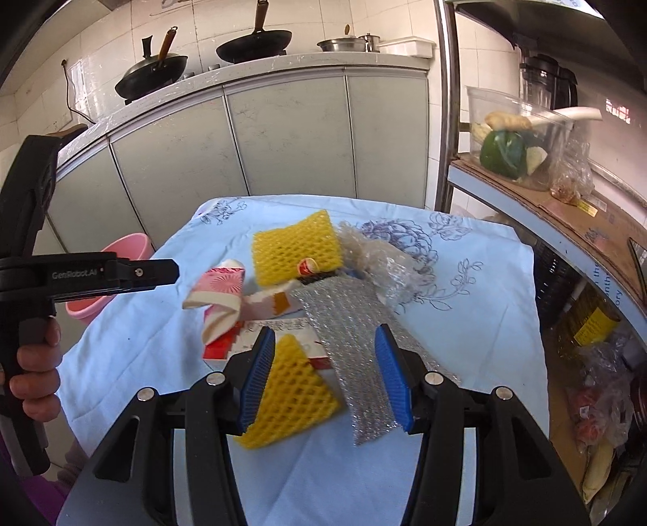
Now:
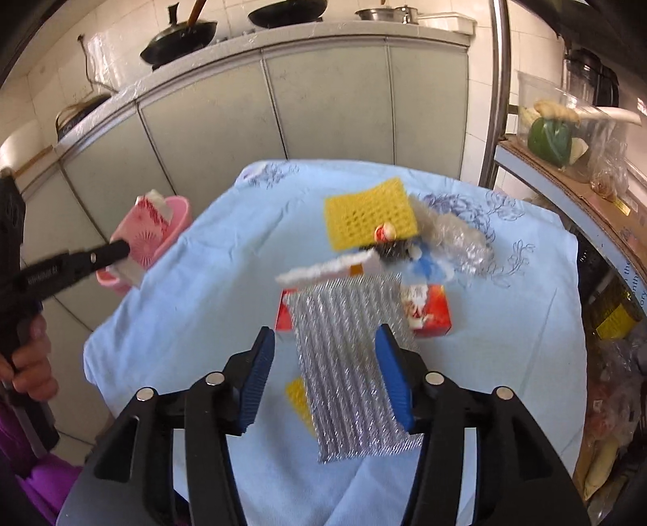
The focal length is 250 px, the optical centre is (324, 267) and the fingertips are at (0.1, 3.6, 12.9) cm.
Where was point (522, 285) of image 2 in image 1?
[467, 304]
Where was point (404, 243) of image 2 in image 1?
[333, 274]
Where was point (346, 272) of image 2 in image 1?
[271, 307]
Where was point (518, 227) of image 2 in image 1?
[464, 245]
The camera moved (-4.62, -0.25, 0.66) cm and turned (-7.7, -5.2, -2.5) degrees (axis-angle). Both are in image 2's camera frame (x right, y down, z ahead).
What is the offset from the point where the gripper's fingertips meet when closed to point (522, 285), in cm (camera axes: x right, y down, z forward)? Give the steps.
In image 1: (467, 304)
Lens distortion: too large to triangulate
Depth ≈ 19.3 cm
Right of the camera ≈ 20.1 cm
Down from the camera ≈ 1.8 cm
From the fingertips = (right, down, depth) − fingertips = (20.1, 1.8, 19.3) − (0.1, 3.6, 12.9) = (20.0, -1.8, 6.4) cm
Between the fingers? no
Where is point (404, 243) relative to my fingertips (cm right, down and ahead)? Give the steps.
In image 1: (333, 274)
Lens distortion: small
Without the rotation = (333, 274) rotated by (7.7, 5.2, 2.5) degrees = (356, 241)
Disparity in x = 356 − 404 = -48 px
Pixels from centre = 356 − 324 = 32 px
Depth = (focal length × move right − pixels from centre × move ahead) ÷ disparity = (250 × (-4.62) − 32 × 0.66) ÷ (-48) = (-1155 − 21.12) ÷ (-48) = -1176.12 ÷ (-48) = 24.5 cm
Right of the camera ≈ 8.2 cm
Down from the camera ≈ -2.5 cm
From the fingertips = (right, down, depth) − fingertips = (8.2, -2.5, 24.5) − (0.1, 3.6, 12.9) = (8.1, -6.1, 11.6) cm
Between the fingers? no
